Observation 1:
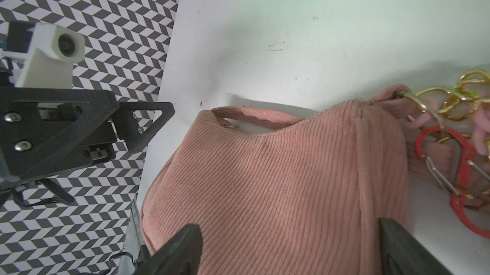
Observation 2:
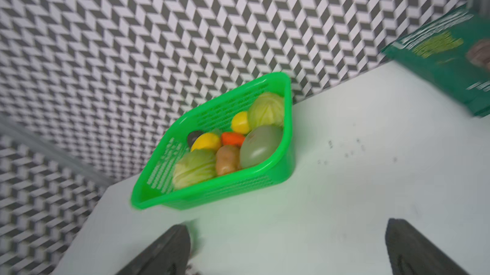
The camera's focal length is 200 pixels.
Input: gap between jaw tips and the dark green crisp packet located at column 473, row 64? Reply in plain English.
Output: Distance from the fingertips to the dark green crisp packet located at column 473, row 64: 16.3 inches.
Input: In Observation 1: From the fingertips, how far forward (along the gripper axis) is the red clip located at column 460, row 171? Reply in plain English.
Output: Ignoring sideways offset, the red clip located at column 460, row 171 is ahead of the fingertips along the gripper's pointing direction by 0.7 inches.
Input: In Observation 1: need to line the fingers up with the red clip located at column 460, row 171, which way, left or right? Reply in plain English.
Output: Relative to my fingers, the red clip located at column 460, row 171 is on my right.
